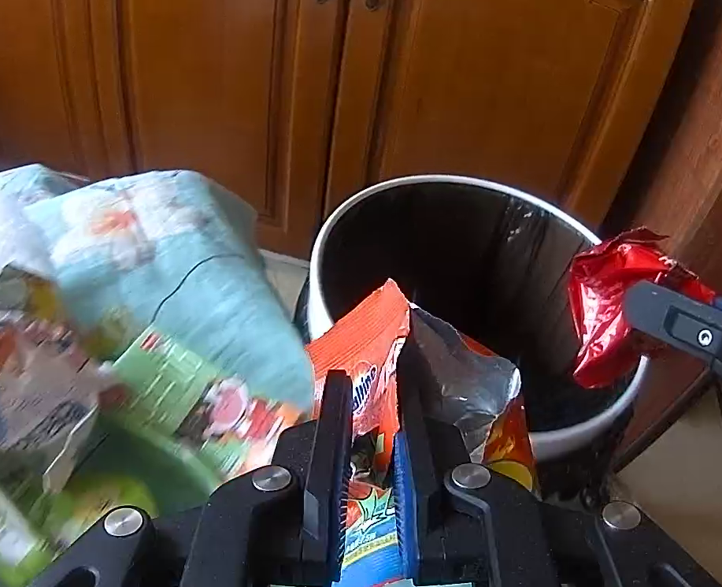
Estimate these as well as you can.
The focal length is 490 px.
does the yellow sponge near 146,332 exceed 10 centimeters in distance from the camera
no yellow sponge visible
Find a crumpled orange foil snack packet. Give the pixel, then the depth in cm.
373,397, 12 centimeters
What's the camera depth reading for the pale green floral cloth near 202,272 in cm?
29 centimeters
